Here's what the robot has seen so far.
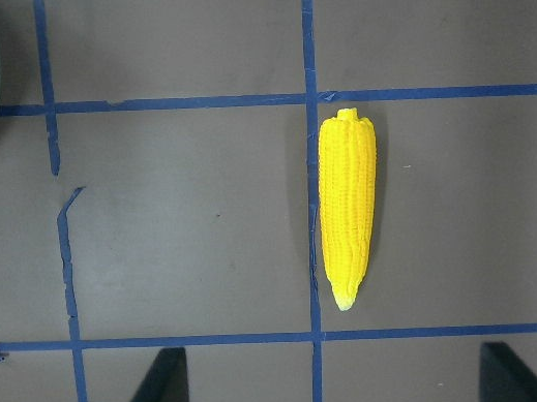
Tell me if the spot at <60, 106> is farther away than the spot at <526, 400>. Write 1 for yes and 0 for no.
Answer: 1
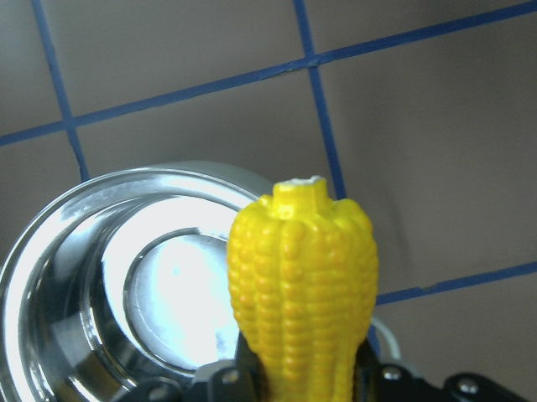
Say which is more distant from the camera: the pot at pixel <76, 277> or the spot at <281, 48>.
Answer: spot at <281, 48>
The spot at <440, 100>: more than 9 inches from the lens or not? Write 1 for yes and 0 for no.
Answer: 1
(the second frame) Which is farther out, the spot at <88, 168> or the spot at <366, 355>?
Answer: spot at <88, 168>
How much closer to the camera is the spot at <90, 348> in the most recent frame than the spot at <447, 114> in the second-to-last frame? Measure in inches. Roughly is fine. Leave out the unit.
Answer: 5
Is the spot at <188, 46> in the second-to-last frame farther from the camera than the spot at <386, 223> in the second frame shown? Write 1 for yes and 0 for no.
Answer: 1
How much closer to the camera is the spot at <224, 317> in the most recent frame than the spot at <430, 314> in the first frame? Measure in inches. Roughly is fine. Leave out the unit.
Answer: 5
